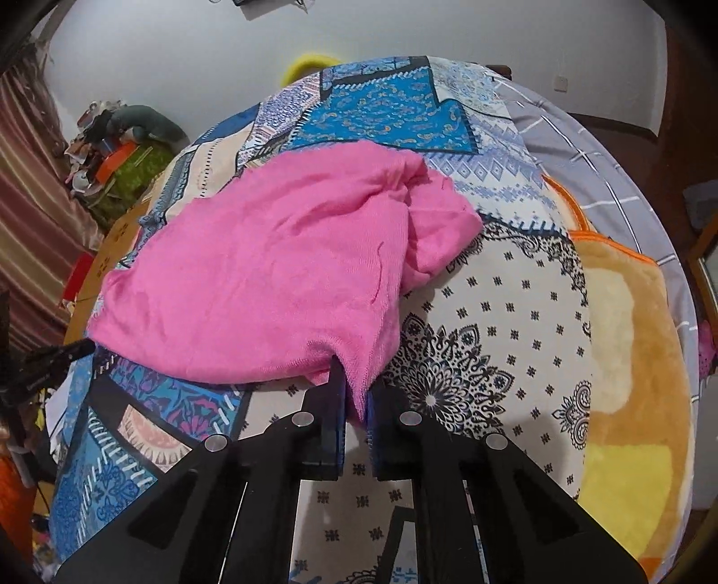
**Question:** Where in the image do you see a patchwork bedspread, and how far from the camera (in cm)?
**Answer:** (493, 324), 16cm

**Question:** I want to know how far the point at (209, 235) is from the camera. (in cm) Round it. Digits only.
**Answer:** 20

